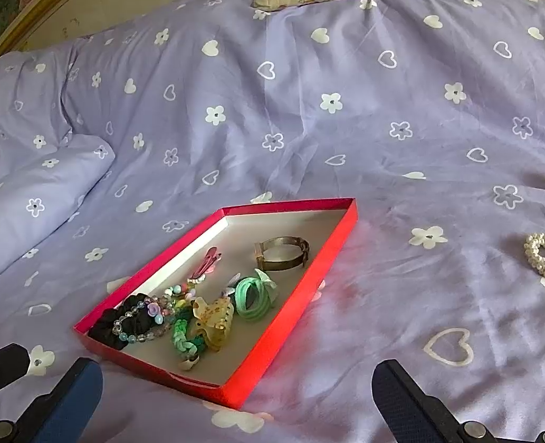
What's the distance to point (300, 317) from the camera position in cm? About 25.4 centimeters
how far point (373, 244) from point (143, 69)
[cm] About 67.2 centimeters
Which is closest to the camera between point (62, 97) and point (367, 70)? Point (367, 70)
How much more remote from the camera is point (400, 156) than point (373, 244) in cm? About 17.0 centimeters
